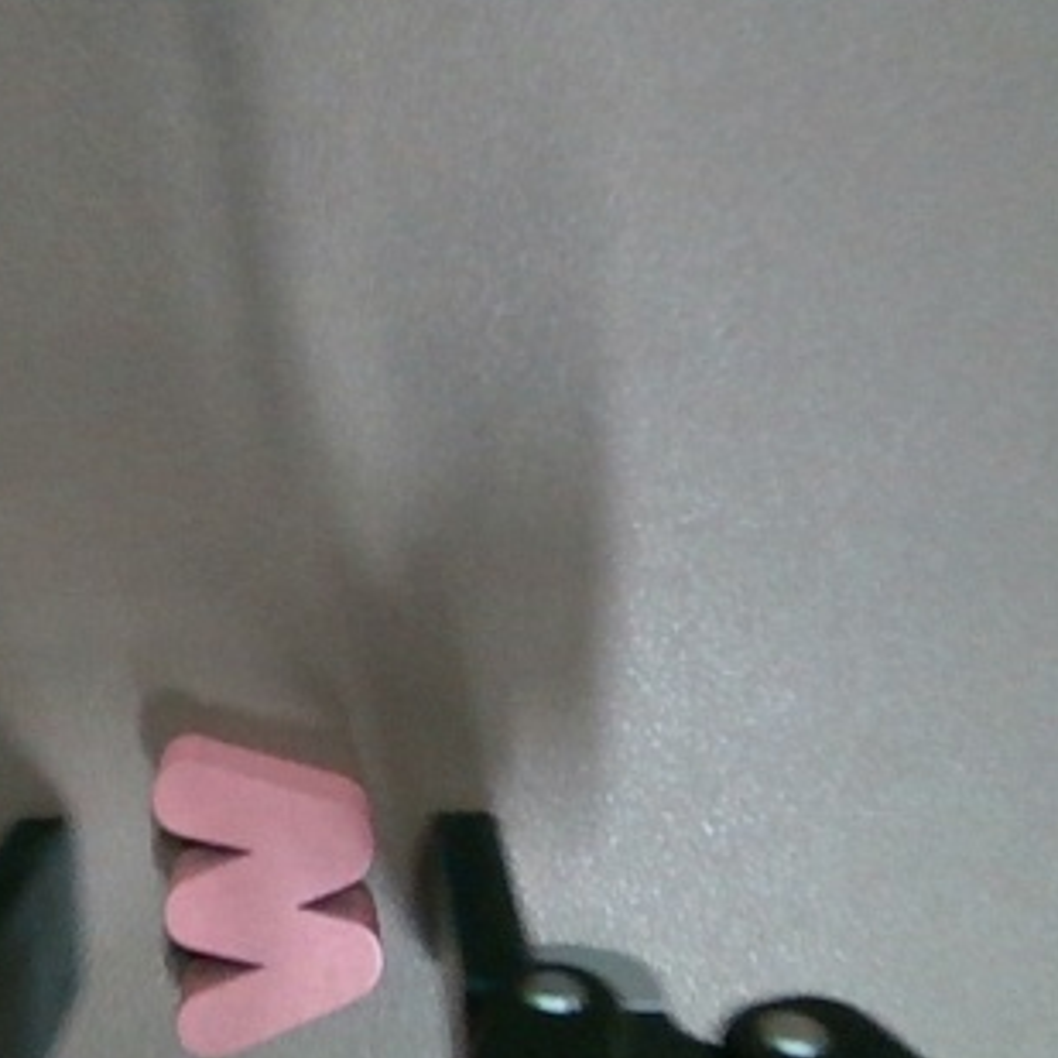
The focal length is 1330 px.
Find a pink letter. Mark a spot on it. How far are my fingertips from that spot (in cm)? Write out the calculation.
Where the fingertips would meet: pixel (252, 874), depth ≈ 16.4 cm
Pink letter: pixel (261, 895), depth ≈ 15.1 cm
Ahead = object depth - fingertip depth = 15.1 - 16.4 = -1.3 cm
Right of the fingertips ≈ 0.2 cm
Down from the fingertips ≈ -0.2 cm
Total distance = √(ahead² + right² + down²) = √((-1.3)² + 0.2² + (-0.2)²) = 1.3 cm
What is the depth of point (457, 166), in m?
0.15
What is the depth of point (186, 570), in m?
0.15
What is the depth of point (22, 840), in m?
0.15
